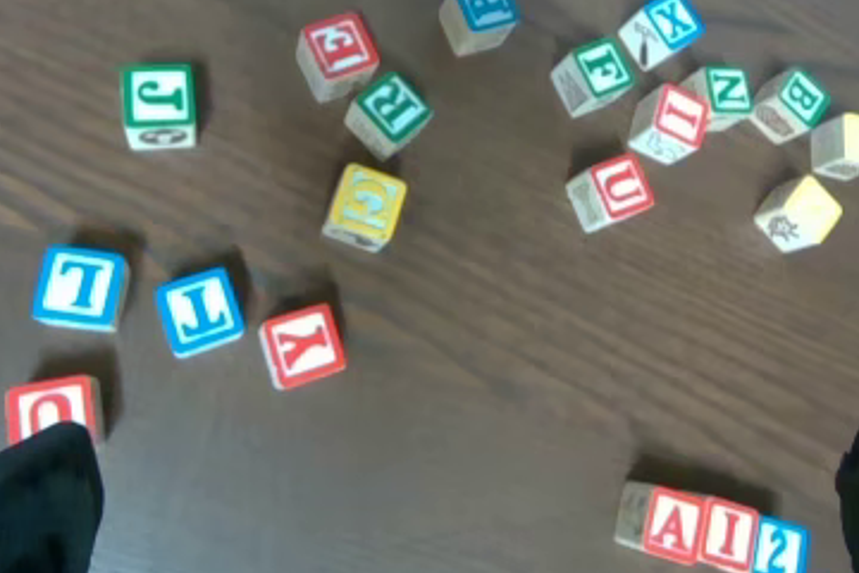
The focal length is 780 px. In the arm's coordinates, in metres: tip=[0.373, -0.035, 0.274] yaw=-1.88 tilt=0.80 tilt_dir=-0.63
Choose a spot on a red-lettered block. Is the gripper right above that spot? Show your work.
Red-lettered block: pixel (301, 340)
Spot straight below the gripper: (263, 440)
Error right in the image ≈ 0.011 m
Error up in the image ≈ 0.042 m
Image right, in the arm's axes = (cos(yaw), sin(yaw)) = (cos(-1.88), sin(-1.88)) = (-0.304, -0.953)
Image up, in the arm's axes = (-sin(yaw), cos(yaw)) = (0.953, -0.304)
Move = error right × image right + error up × image up = 0.011 × (-0.304, -0.953) + 0.042 × (0.953, -0.304) = (0.037, -0.023) m
New position = tip + move = (0.373, -0.035) + (0.037, -0.023) = (0.410, -0.058) m
Distance to move = √(0.037² + (-0.023)²) = 0.044 m
Lined up (within 0.02 m)? 0.044 ≥ 0.02, so no
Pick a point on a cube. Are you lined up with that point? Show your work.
Cube: pixel (476, 15)
Spot straight below the gripper: (263, 440)
Error right in the image ≈ 0.087 m
Error up in the image ≈ 0.211 m
Image right, in the arm's axes = (cos(yaw), sin(yaw)) = (cos(-1.88), sin(-1.88)) = (-0.304, -0.953)
Image up, in the arm's axes = (-sin(yaw), cos(yaw)) = (0.953, -0.304)
Move = error right × image right + error up × image up = 0.087 × (-0.304, -0.953) + 0.211 × (0.953, -0.304) = (0.175, -0.147) m
New position = tip + move = (0.373, -0.035) + (0.175, -0.147) = (0.548, -0.182) m
Distance to move = √(0.175² + (-0.147)²) = 0.229 m
Lined up (within 0.02 m)? 0.229 ≥ 0.02, so no
